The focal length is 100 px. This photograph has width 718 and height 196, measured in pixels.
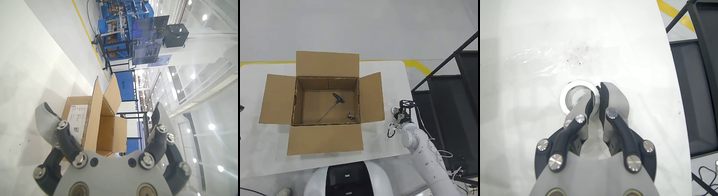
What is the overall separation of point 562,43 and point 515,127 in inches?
5.22

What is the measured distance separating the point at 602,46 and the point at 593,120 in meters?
0.101

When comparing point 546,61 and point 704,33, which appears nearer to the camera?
point 546,61

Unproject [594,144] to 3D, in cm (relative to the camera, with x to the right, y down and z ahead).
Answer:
(-0.6, 6.1, 13.7)

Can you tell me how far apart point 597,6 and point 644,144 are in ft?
0.586

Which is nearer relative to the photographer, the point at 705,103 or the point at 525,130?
the point at 525,130

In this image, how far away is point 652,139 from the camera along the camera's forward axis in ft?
0.441

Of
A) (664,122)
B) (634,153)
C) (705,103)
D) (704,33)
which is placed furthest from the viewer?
(705,103)

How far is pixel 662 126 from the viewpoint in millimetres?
134

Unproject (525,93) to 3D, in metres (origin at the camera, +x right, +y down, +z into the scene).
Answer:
(-0.103, -0.006, 0.140)

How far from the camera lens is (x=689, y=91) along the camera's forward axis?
670 millimetres

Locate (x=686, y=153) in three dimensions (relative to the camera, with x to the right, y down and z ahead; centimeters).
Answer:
(11.8, 7.6, 13.3)

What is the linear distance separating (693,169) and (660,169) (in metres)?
0.943

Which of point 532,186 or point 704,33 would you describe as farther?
point 704,33

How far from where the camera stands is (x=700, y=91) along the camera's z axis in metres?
0.659

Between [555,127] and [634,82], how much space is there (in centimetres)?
12.1

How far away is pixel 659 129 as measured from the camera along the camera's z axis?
0.134 meters

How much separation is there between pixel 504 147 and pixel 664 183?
0.227 m

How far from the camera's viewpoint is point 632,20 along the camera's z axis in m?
0.134

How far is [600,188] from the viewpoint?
51 mm

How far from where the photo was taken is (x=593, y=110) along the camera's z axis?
0.129 meters

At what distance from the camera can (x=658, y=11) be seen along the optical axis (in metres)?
0.133

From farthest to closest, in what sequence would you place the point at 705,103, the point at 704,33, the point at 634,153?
the point at 705,103, the point at 704,33, the point at 634,153
